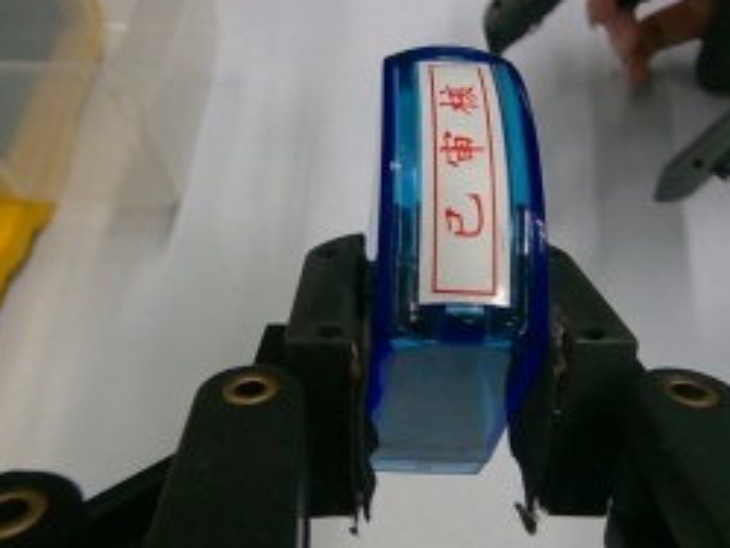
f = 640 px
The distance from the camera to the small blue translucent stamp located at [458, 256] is 8cm.
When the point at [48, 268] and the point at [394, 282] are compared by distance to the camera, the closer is the point at [394, 282].
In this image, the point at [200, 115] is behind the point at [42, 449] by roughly 7cm.
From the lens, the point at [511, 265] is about 8cm away.
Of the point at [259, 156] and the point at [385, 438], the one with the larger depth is the point at [259, 156].
